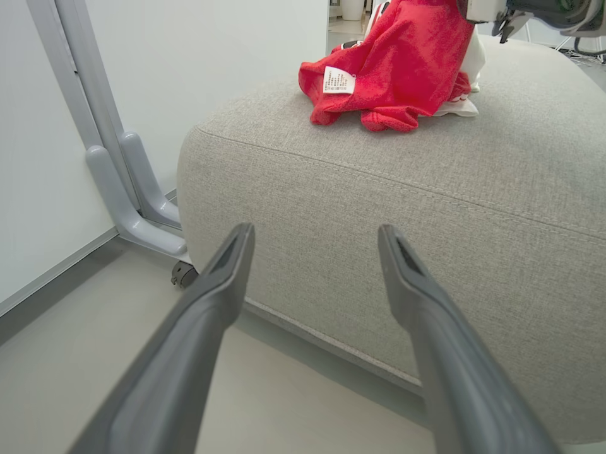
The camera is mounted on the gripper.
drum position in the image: No drum in view
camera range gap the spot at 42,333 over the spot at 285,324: 7.8 centimetres
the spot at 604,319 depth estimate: 21.6 centimetres
